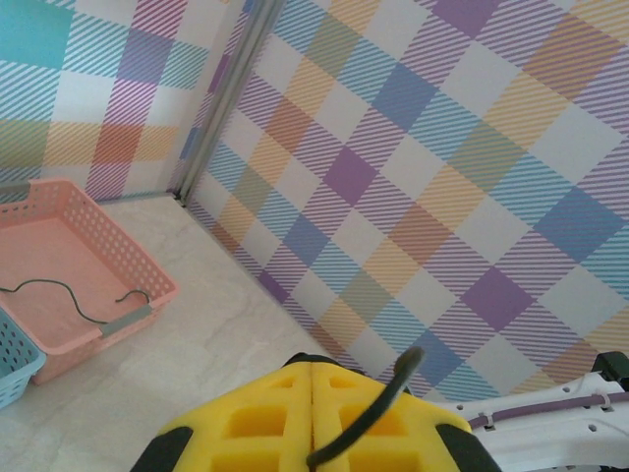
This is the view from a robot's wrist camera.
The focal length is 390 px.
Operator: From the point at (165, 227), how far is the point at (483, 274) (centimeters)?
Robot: 63.4 cm.
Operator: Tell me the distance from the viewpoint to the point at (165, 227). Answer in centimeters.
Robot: 82.0 cm.
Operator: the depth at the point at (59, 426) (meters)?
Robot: 0.451 m.
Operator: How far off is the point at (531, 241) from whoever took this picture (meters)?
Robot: 0.630 m.
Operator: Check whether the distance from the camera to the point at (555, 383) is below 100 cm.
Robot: Yes.
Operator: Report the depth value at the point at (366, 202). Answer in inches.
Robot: 29.9 in.
